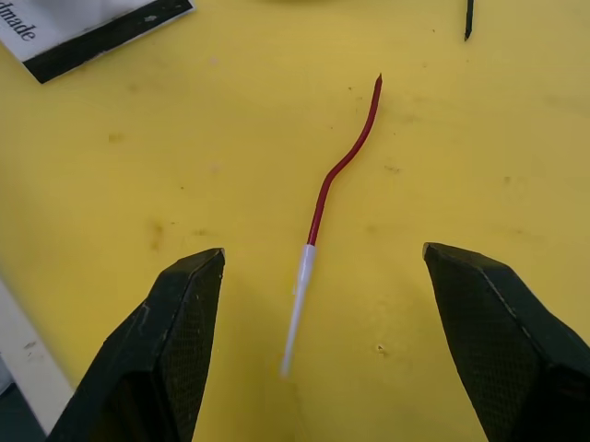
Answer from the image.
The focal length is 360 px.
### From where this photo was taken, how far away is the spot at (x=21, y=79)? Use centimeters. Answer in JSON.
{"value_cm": 16.0}

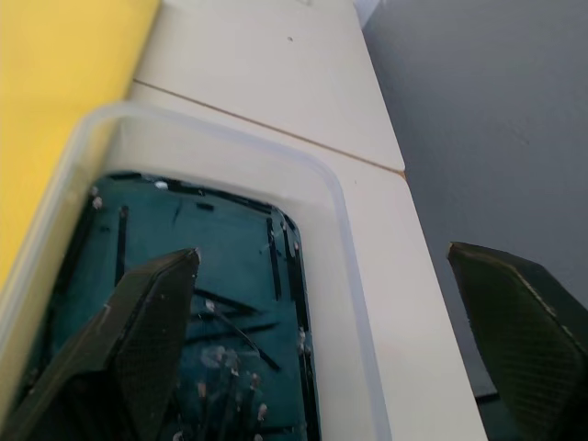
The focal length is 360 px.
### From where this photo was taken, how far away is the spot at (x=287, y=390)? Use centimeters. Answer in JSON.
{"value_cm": 18.4}

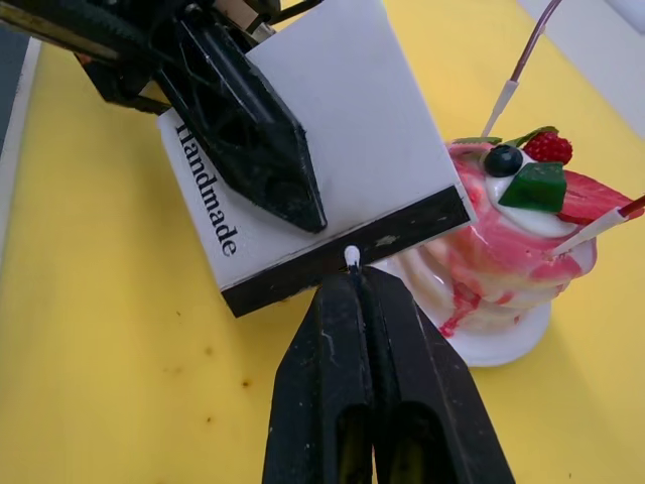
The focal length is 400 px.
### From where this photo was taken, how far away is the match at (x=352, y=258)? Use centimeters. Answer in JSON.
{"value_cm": 10.3}

